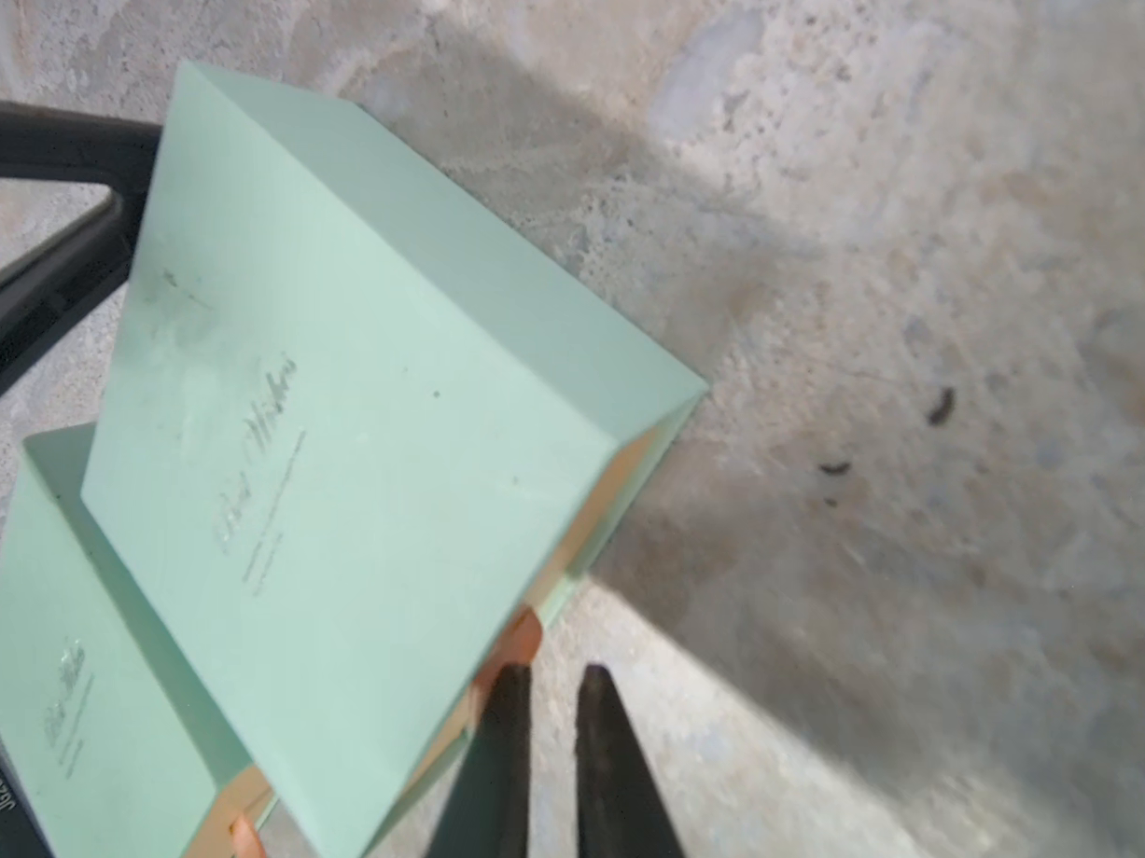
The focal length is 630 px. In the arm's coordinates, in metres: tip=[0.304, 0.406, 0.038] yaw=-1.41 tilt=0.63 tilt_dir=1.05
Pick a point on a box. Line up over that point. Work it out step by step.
Box: at (390, 422)
Going straight down, the gripper lands at: (619, 639)
Offset right in the picture ~ -0.019 m
Offset up in the picture ~ 0.041 m
Picture right, in the arm's axes = (cos(yaw), sin(yaw)) = (cos(-1.41), sin(-1.41)) = (0.160, -0.987)
Picture up, in the arm's axes = (-sin(yaw), cos(yaw)) = (0.987, 0.160)
Move = offset right * picture right + offset up * picture up = -0.019 * (0.160, -0.987) + 0.041 * (0.987, 0.160) = (0.037, 0.025) m
New position = tip + move = (0.304, 0.406) + (0.037, 0.025) = (0.341, 0.431) m
Distance to move = sqrt(0.037**2 + 0.025**2) = 0.045 m
Already lined up (within 0.02 m)? 0.045 >= 0.02, so no
